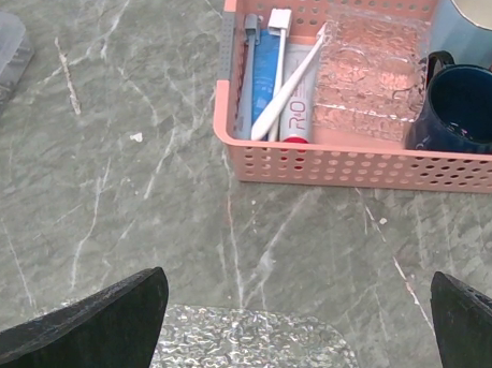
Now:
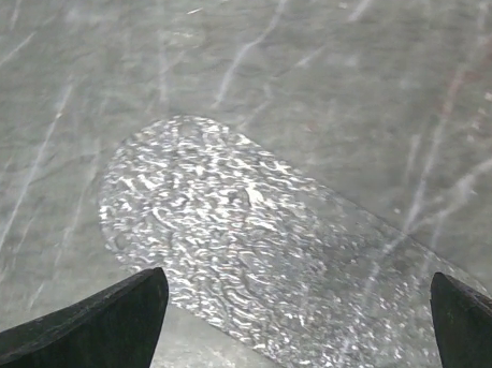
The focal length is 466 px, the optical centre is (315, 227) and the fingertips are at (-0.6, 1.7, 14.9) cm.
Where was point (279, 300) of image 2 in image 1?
out of view
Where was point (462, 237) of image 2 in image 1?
[282, 293]
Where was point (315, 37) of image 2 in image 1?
[125, 217]
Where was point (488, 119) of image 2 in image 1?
[259, 215]
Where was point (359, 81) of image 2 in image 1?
[166, 230]
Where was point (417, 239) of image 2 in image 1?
[252, 309]
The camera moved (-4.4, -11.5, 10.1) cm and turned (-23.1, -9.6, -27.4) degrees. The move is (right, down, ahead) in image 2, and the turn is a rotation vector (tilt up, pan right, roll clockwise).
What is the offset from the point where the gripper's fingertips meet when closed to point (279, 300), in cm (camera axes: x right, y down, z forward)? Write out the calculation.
In image 1: out of view, so can't triangulate
Depth ≈ 30.9 cm
Right of the camera = (x - centre x) × depth / focal length = (279 - 315) × 30.9 / 466 = -2.4 cm
Down from the camera = (y - centre y) × depth / focal length = (300 - 227) × 30.9 / 466 = 4.8 cm
Offset = (right, down, depth) - fingertips = (-2.4, 4.8, 30.9) - (-0.6, 1.7, 14.9) = (-1.8, 3.1, 16.0) cm
Between the fingers? no
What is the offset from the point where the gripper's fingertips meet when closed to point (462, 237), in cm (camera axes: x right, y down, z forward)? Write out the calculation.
In image 1: (282, 293)
Lens distortion: small
With the camera's turn undone = (282, 293) rotated by (23.1, 9.6, 27.4) degrees = (377, 104)
Parallax in y = 104 - 237 = -133 px
Pixels from centre = 104 - 227 = -123 px
Depth = (focal length × move down - pixels from centre × move ahead) / parallax = (466 × (-11.5) - (-123) × 10.1) / (-133) = (-5359 - (-1242.3)) / (-133) = -4116.7 / (-133) = 31.0 cm
Right of the camera = (x - centre x) × depth / focal length = (462 - 315) × 31.0 / 466 = 9.8 cm
Down from the camera = (y - centre y) × depth / focal length = (237 - 227) × 31.0 / 466 = 0.7 cm
Offset = (right, down, depth) - fingertips = (9.8, 0.7, 31.0) - (-0.6, 1.7, 14.9) = (10.4, -1.0, 16.1) cm
Between the fingers? no
